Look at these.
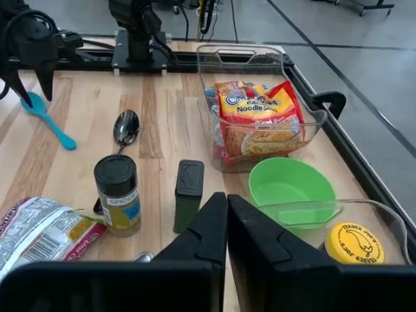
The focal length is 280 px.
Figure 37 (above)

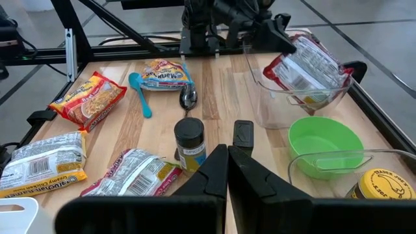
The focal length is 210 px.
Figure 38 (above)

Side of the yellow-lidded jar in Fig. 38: right.
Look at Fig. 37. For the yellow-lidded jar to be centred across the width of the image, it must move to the left.
